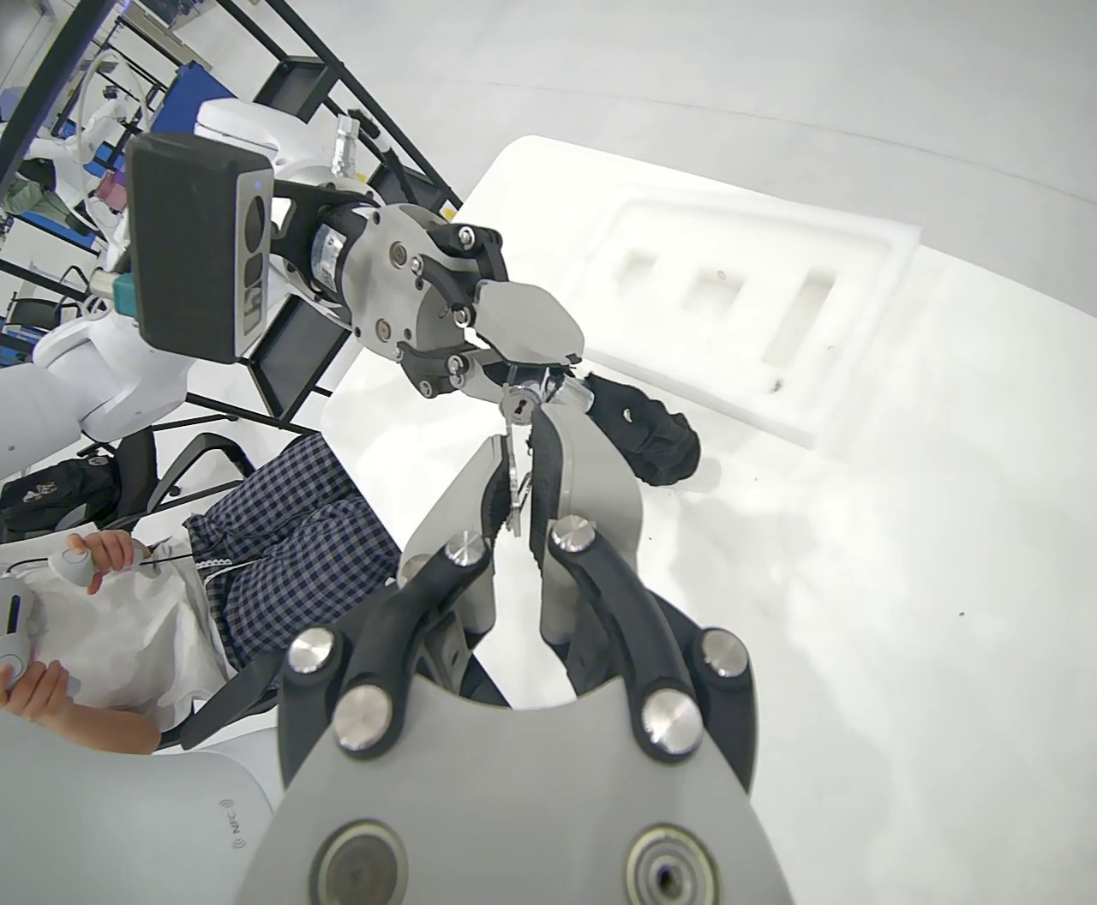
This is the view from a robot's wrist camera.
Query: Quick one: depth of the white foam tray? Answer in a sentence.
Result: The z-distance from the camera to the white foam tray is 38.3 cm.
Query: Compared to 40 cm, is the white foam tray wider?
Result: no
